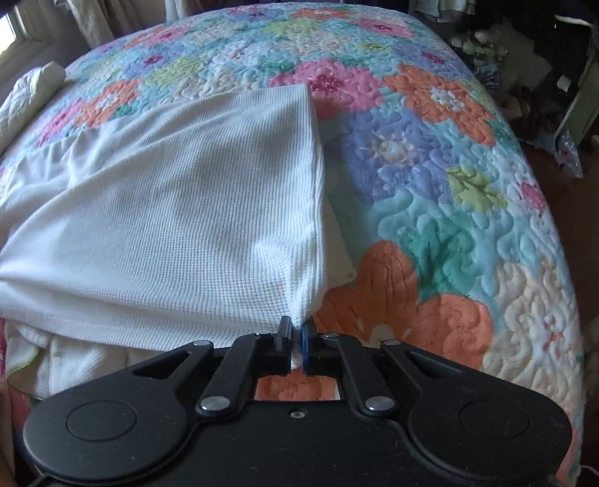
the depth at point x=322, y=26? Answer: 444 mm, roughly.
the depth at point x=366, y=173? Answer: 243 mm, roughly.
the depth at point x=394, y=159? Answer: 250 mm, roughly.
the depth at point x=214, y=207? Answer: 211 mm, roughly.
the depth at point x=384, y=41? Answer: 392 mm, roughly.
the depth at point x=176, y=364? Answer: 79 mm, roughly.
